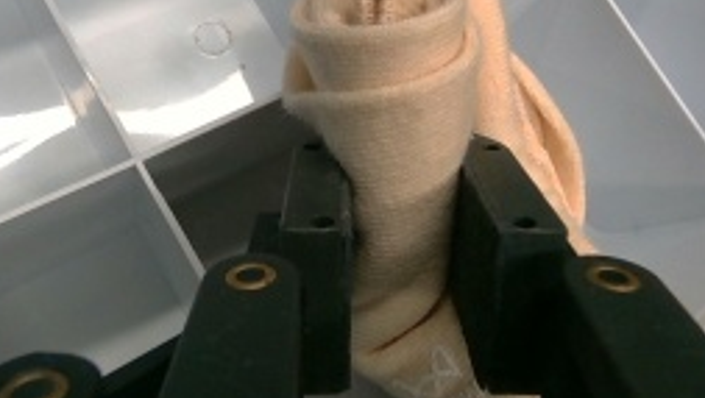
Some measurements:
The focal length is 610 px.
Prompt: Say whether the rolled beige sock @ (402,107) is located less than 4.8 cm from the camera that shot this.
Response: no

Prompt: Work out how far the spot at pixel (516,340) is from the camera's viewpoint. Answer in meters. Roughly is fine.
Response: Depth: 0.08 m.

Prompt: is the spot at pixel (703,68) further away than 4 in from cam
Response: yes

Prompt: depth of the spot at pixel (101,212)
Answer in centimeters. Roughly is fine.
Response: Roughly 12 cm.

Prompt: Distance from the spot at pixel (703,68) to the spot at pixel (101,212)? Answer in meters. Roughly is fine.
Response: ~0.19 m

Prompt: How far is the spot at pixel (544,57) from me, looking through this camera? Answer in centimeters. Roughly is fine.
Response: Roughly 18 cm from the viewpoint.

